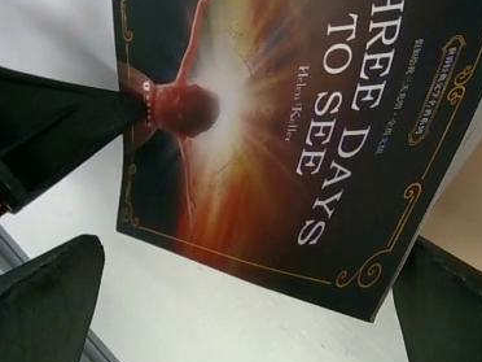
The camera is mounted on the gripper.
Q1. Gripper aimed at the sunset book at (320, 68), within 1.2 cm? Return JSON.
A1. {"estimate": false}

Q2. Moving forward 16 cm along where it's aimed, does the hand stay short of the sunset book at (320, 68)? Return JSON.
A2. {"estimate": false}

